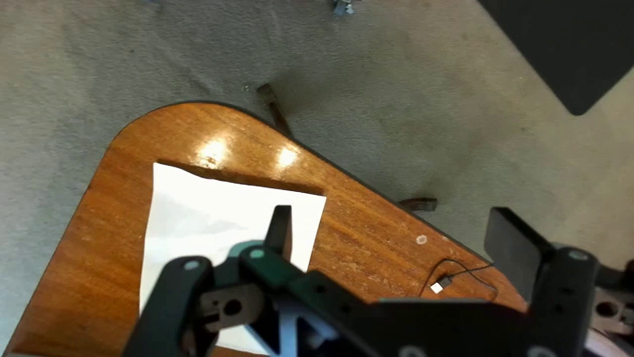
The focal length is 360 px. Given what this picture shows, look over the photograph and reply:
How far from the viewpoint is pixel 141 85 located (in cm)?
116.2

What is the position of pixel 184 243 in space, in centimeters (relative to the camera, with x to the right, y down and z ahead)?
(-18.1, 8.5, 48.4)

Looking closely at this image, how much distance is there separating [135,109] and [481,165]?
125.9cm

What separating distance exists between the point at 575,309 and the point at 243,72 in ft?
3.943

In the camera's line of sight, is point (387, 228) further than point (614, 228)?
No

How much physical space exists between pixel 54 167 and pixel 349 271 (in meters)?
1.182

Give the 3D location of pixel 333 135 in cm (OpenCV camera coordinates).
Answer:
(4.8, -15.9, 129.1)

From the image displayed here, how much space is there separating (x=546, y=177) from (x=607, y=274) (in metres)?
1.577

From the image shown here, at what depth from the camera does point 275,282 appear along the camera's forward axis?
0.323 ft

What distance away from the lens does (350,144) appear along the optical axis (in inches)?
51.63

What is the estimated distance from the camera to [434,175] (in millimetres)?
1398

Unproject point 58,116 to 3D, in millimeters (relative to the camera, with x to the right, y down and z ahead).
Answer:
(-841, -205, 1171)

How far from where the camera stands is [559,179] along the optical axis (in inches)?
57.95

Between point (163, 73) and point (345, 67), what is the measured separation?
23.10 inches

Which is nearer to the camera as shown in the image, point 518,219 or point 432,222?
point 518,219

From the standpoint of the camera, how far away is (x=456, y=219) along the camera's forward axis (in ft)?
4.853

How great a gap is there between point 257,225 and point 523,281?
15.29 inches

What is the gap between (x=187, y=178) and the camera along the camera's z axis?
455 mm

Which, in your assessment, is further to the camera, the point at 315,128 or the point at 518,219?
the point at 315,128

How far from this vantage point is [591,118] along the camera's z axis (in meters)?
1.405

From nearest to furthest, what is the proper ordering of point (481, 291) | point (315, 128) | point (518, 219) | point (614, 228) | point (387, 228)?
point (518, 219)
point (387, 228)
point (481, 291)
point (315, 128)
point (614, 228)

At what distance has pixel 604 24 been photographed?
1300 mm

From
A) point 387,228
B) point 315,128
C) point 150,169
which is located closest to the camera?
point 150,169
